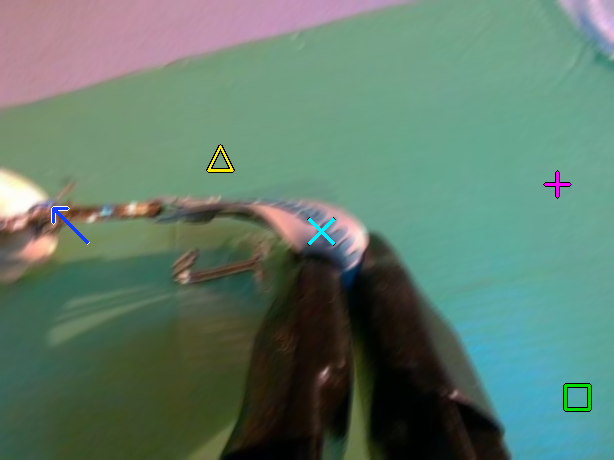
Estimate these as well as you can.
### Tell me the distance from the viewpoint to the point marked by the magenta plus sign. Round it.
around 12 centimetres

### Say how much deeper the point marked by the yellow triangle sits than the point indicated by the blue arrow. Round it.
around 3 centimetres

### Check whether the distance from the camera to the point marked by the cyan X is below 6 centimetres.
no

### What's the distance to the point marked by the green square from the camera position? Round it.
around 10 centimetres

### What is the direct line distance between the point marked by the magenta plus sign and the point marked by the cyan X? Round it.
around 8 centimetres

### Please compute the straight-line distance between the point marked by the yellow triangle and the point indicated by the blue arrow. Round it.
around 5 centimetres

